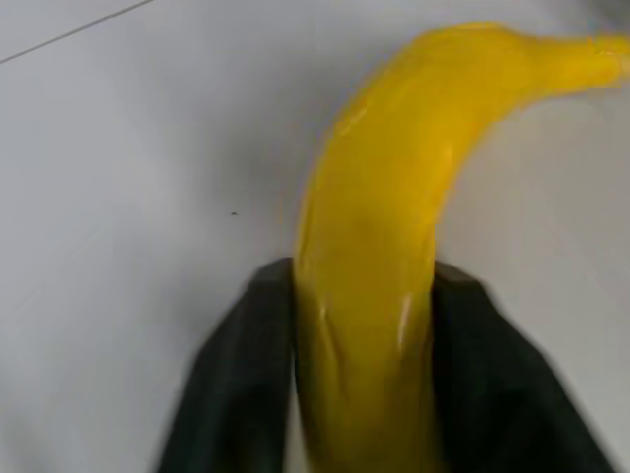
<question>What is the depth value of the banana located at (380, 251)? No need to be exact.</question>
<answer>7 centimeters</answer>
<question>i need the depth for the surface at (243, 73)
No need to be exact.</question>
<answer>13 centimeters</answer>
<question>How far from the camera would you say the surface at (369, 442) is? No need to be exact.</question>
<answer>7 centimeters</answer>
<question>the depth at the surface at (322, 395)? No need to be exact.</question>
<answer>7 centimeters</answer>
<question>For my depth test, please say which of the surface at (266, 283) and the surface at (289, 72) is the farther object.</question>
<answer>the surface at (289, 72)</answer>
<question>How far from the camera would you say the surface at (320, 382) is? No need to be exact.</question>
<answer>7 centimeters</answer>
